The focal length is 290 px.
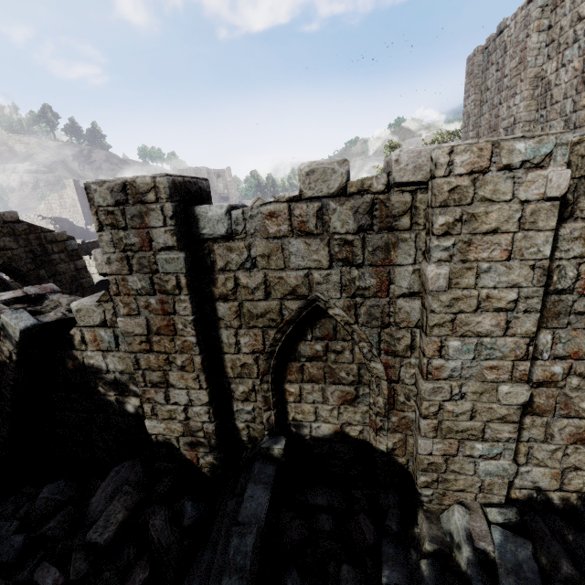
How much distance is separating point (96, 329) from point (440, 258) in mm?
5691

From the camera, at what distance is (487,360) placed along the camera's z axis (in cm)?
387

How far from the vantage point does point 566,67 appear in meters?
8.91

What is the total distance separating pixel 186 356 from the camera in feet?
15.4

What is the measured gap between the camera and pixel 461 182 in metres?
3.30

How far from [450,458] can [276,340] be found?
317cm

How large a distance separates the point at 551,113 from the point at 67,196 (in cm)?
5619

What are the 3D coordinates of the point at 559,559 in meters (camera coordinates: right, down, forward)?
(3.36, 3.36, 3.68)

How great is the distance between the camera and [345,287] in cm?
426

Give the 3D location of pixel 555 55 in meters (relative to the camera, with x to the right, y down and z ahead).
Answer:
(8.40, -7.58, 9.35)

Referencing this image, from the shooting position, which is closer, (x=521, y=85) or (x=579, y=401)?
(x=579, y=401)

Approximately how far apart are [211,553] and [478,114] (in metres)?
19.6

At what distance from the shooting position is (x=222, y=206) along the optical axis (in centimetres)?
416

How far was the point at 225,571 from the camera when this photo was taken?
364 cm

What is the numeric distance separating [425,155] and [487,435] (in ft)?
13.0

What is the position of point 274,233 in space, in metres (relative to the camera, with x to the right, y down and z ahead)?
(-0.26, -0.84, 4.19)

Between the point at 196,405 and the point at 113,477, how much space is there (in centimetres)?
236

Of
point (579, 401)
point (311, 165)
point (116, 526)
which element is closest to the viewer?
point (311, 165)

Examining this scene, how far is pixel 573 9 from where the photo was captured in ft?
28.1

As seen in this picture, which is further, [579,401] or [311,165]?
[579,401]

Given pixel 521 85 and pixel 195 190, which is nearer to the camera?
pixel 195 190

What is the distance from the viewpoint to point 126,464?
5.68m

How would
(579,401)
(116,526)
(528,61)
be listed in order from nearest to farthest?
(579,401) < (116,526) < (528,61)
